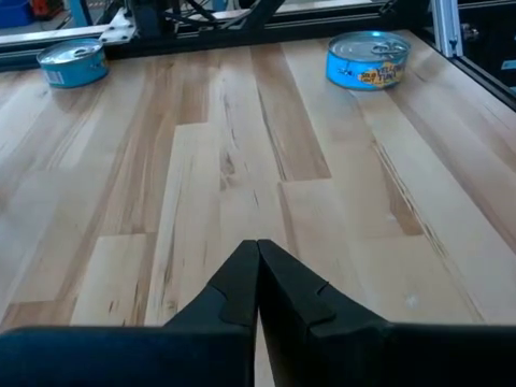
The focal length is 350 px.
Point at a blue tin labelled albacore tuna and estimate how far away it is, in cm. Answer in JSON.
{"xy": [368, 54], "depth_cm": 36.3}
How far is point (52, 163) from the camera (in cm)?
32.3
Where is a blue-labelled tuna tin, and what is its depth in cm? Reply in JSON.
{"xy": [71, 60], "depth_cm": 43.0}
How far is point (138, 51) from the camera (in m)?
0.500
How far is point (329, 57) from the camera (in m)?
0.383
